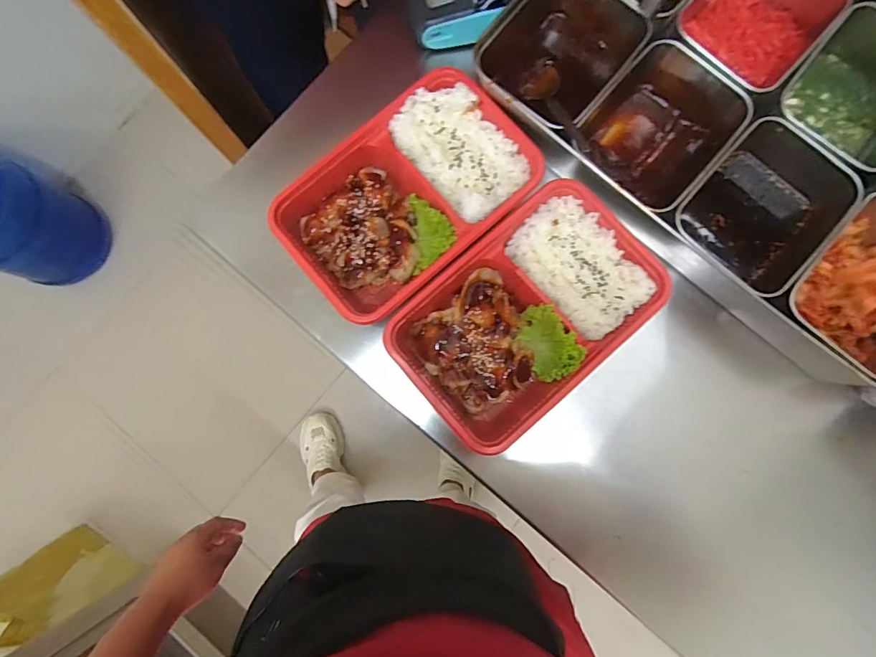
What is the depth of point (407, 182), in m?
0.372
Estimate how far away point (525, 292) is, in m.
0.357
